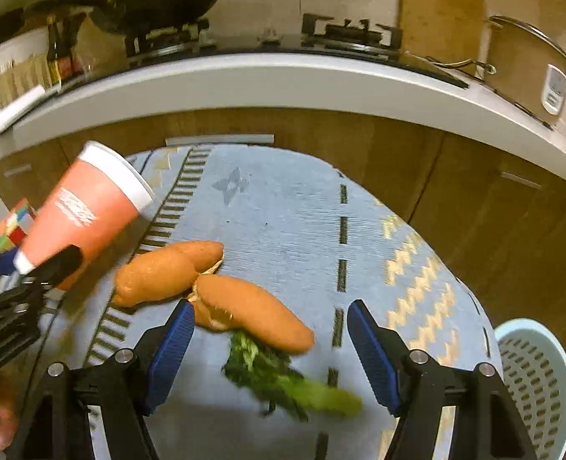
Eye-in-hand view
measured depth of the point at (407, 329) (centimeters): 14.9
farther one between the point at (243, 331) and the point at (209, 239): point at (209, 239)
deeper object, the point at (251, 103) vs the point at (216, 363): point at (251, 103)
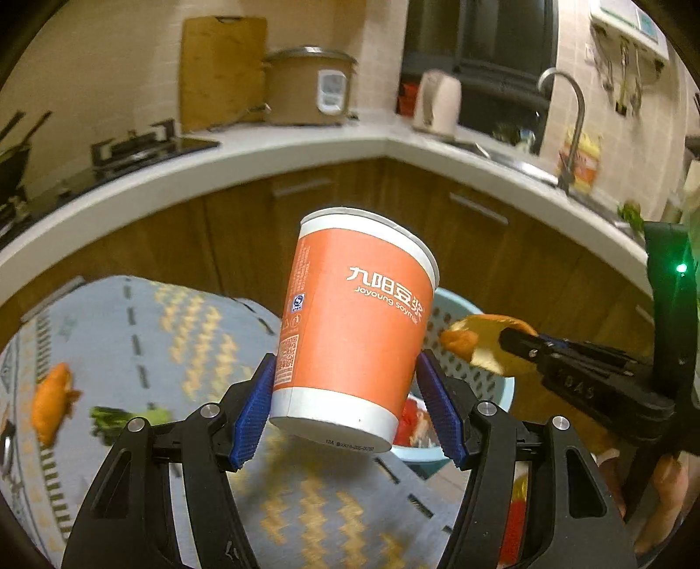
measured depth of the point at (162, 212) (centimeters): 31.0
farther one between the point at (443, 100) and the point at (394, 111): point at (394, 111)
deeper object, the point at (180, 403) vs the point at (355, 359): point at (180, 403)
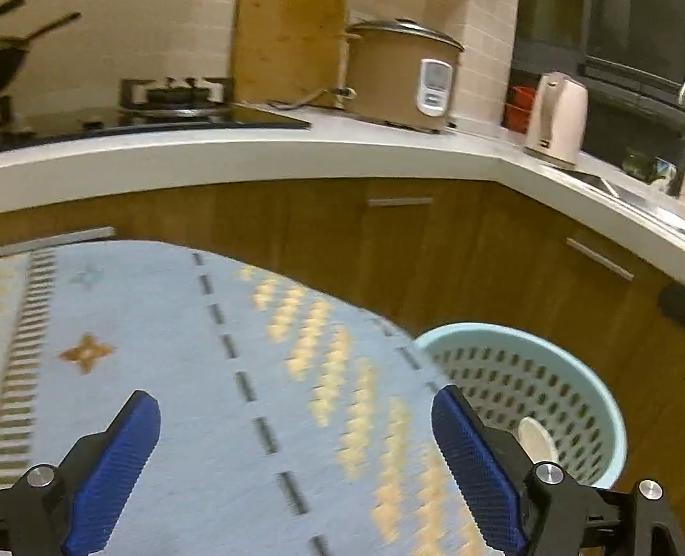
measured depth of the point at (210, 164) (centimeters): 41.4
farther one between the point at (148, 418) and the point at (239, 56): point at (239, 56)
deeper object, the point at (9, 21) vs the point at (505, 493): point at (9, 21)
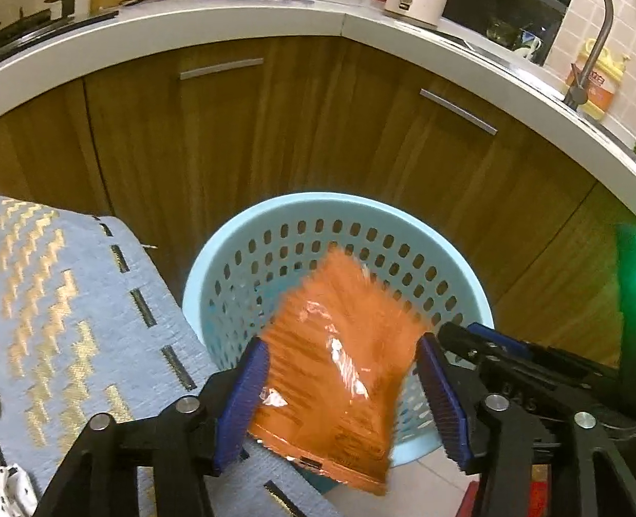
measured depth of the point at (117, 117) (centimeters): 31.1
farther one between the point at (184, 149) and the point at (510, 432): point at (184, 149)
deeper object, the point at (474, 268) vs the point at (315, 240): point at (474, 268)
